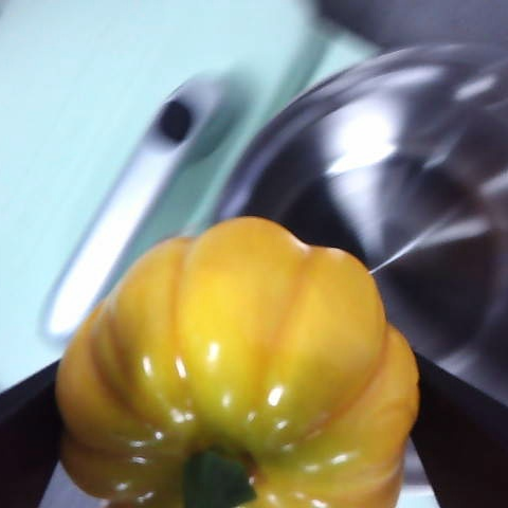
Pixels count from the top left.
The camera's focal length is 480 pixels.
How far must the end effector travel sideways and vertically to aim directly at the pumpkin near x=239, y=365?

Left: 1 millimeter; up: 25 millimeters

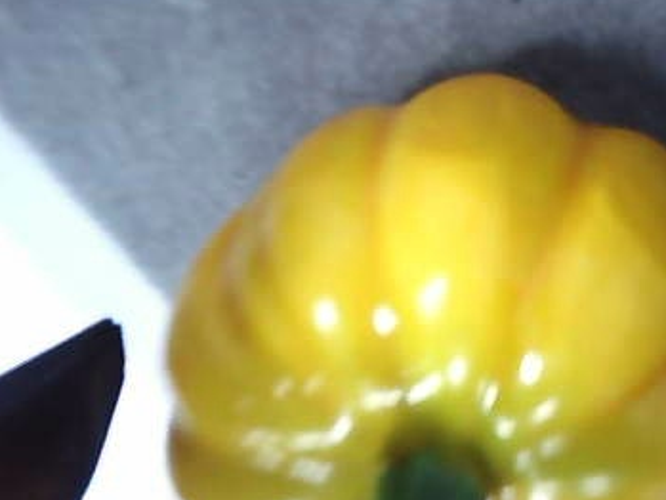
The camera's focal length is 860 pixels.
How far must the end effector travel sideways and vertically to aim directly at the pumpkin near x=455, y=315?

Right: 1 millimeter; up: 20 millimeters

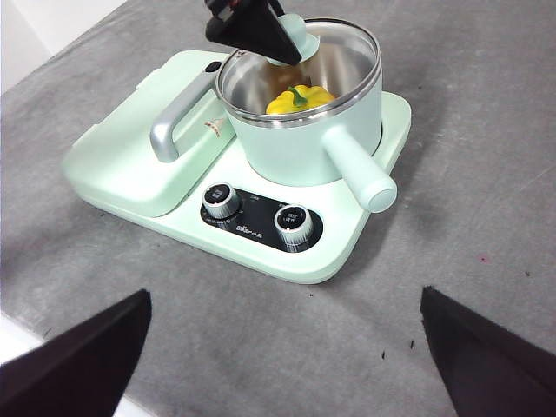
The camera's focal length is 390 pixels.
How far must the end effector travel sideways and vertically to aim directly at the pumpkin near x=300, y=99?

Right: 15 millimeters; up: 31 millimeters

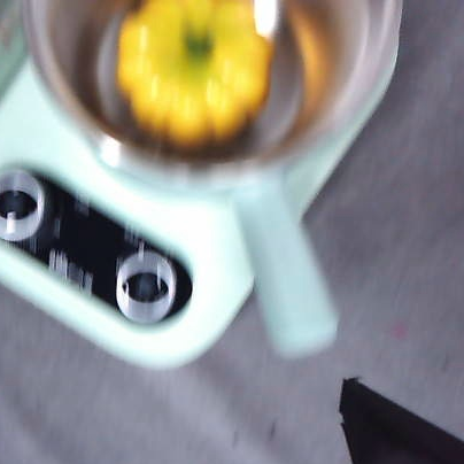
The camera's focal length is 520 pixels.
How far must the end effector travel sideways and vertically to aim directly at the yellow pumpkin?

Right: 16 millimeters; up: 75 millimeters

